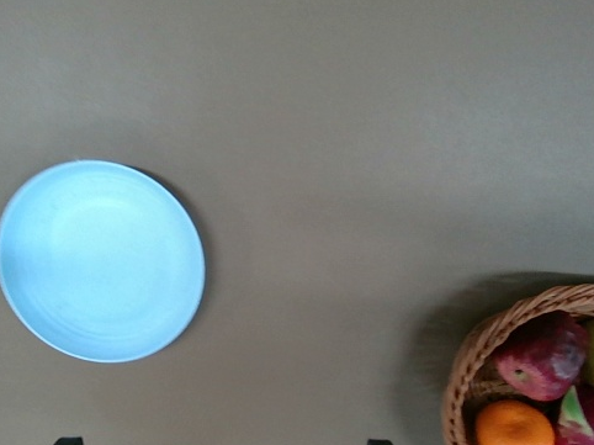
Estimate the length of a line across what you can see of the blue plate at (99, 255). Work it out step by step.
Real span ~ 19.8 cm
Edge pixels: (99, 162), (99, 361)
Span in the image = 361 - 162 = 199 px
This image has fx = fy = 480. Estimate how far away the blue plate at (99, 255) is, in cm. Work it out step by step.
Distance = focal length * real span / span in the image = 480 * 19.8 / 199 = 47.8 cm
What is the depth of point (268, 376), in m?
0.52
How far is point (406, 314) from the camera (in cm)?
50.1
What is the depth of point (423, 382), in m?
0.52
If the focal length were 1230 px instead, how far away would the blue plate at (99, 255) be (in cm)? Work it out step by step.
Distance = focal length * real span / span in the image = 1230 * 19.8 / 199 = 122.4 cm
